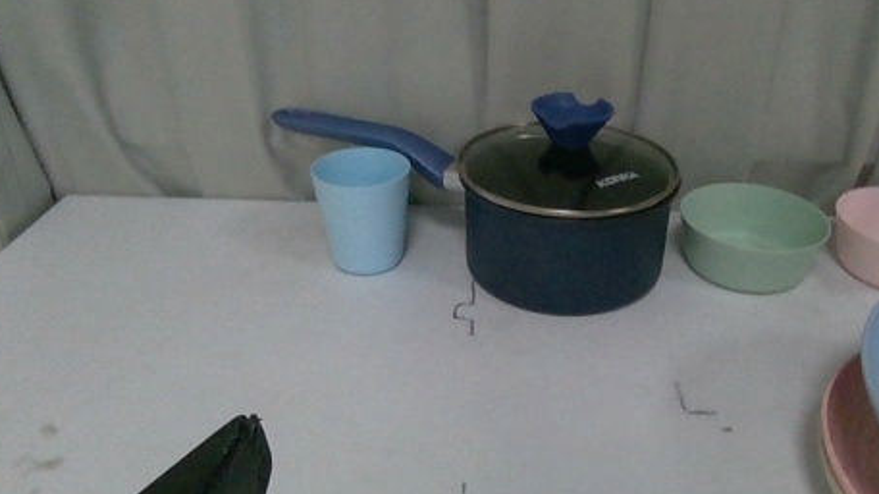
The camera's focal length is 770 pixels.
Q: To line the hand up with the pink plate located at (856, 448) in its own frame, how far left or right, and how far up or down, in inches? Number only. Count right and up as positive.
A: (7.6, -9.2)
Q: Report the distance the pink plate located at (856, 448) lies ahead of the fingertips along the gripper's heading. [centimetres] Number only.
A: 23.9
